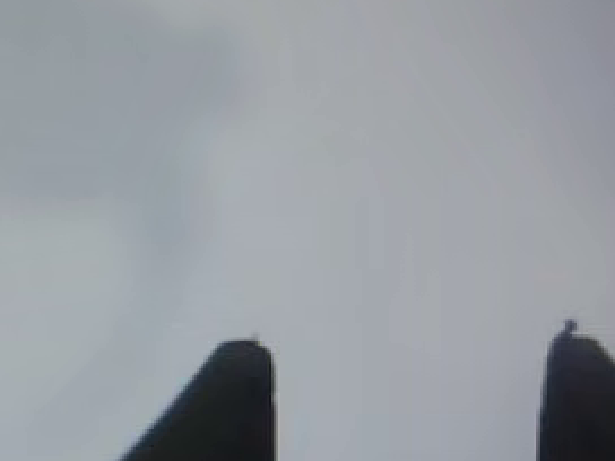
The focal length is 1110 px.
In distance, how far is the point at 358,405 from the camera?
292mm

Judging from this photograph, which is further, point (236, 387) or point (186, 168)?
point (186, 168)

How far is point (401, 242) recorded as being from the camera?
28.7 centimetres

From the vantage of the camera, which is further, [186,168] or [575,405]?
[186,168]

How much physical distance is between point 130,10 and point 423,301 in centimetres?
10.5

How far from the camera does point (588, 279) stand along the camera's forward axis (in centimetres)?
28.9

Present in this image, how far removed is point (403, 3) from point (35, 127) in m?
0.097

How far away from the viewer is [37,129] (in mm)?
280

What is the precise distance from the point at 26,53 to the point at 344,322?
10.4cm

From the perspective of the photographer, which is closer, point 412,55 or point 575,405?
point 575,405

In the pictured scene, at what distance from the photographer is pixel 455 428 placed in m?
0.294

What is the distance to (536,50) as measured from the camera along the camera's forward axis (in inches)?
11.07

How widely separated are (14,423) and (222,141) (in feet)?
0.284

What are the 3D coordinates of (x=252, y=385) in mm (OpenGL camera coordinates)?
(-5, -14, -107)

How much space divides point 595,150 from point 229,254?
98 mm

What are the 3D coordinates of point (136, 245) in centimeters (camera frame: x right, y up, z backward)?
(-4.3, -0.3, -28.5)

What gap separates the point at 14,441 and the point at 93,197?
0.064 m

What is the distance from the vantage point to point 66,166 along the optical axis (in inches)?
11.08

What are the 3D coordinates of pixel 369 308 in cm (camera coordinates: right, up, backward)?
(1.6, -2.0, -28.9)

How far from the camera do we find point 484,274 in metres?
0.288

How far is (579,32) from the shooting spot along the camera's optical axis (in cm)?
28.1
